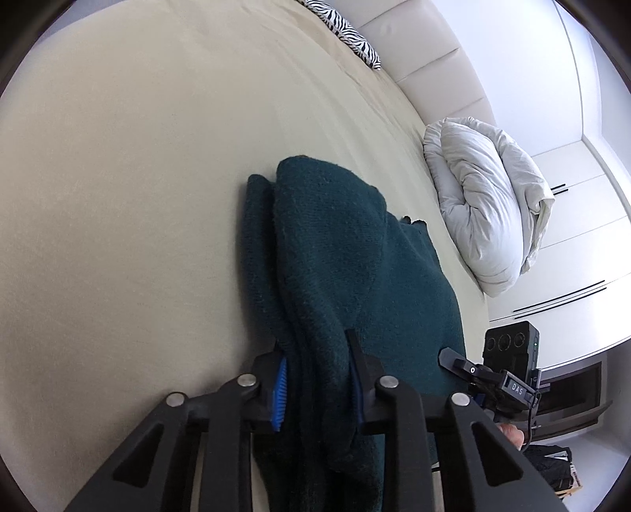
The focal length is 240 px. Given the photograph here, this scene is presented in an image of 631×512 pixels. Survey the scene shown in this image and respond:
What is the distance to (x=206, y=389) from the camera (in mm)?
82

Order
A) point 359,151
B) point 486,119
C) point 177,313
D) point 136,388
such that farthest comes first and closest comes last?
point 486,119 > point 359,151 > point 177,313 > point 136,388

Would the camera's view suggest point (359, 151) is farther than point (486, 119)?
No

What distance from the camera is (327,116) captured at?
9.48 inches

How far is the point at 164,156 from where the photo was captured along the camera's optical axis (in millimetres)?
91

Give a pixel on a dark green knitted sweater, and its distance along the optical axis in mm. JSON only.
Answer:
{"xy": [347, 256], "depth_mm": 141}

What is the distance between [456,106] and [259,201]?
189.0 cm

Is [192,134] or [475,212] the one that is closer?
[192,134]

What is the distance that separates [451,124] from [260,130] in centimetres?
82.1

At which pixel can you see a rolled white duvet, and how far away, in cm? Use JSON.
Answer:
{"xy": [485, 212], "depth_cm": 53.4}

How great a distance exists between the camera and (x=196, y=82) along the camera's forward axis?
112 mm

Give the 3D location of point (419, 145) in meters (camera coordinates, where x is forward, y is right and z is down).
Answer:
(0.820, 0.420, -0.515)

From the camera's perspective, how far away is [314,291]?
0.113 meters

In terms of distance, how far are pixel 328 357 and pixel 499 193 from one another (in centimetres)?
73.0

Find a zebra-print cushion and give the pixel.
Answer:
(347, 31)

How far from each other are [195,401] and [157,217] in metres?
0.074

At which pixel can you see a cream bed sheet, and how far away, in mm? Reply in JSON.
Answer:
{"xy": [118, 177], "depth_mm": 72}

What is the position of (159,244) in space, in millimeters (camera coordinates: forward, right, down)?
(83, -62, -12)

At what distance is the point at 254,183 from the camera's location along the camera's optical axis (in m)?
0.129

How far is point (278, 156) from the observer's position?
0.154m

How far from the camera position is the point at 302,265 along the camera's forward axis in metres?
0.115
